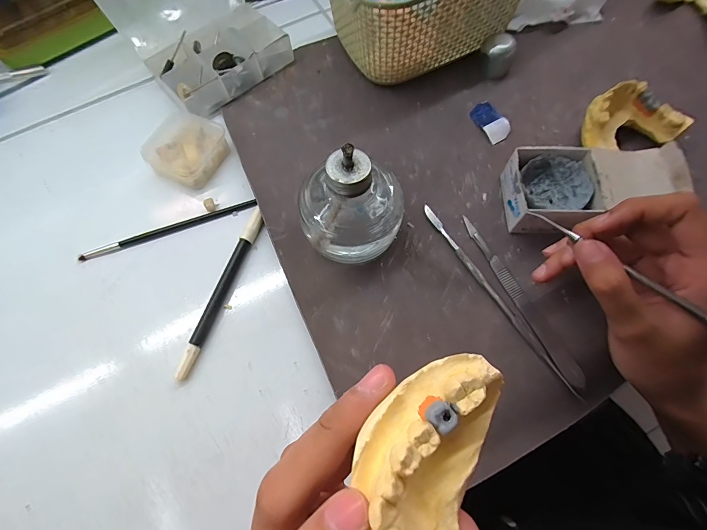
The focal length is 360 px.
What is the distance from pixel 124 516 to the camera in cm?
22.8

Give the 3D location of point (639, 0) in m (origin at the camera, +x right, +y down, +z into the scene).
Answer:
(0.285, -0.264, 0.362)

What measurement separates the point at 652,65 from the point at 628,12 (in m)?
0.07

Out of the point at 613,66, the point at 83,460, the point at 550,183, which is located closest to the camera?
the point at 83,460

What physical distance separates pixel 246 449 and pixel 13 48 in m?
0.41

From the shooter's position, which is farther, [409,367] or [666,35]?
[666,35]

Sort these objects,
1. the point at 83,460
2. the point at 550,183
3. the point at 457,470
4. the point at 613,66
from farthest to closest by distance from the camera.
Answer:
the point at 613,66 → the point at 550,183 → the point at 83,460 → the point at 457,470

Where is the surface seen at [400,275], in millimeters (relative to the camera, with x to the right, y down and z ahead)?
(35, 8, 273)

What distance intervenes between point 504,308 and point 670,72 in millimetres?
285

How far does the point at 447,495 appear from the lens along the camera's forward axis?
96 mm

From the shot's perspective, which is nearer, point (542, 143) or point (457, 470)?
point (457, 470)

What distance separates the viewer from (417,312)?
0.26 m

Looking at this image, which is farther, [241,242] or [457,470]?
[241,242]

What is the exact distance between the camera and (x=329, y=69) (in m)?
0.35

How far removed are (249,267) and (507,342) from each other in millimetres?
198

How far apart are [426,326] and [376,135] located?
0.17 m

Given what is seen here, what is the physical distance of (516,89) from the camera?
335 mm

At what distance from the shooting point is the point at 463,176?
30.3 centimetres

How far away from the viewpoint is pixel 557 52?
1.153 feet

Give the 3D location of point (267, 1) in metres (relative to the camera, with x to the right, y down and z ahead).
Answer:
(-0.093, -0.285, 0.392)

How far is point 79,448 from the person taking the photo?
0.24 meters

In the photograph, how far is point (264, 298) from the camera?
0.896 feet

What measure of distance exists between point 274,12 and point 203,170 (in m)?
0.21
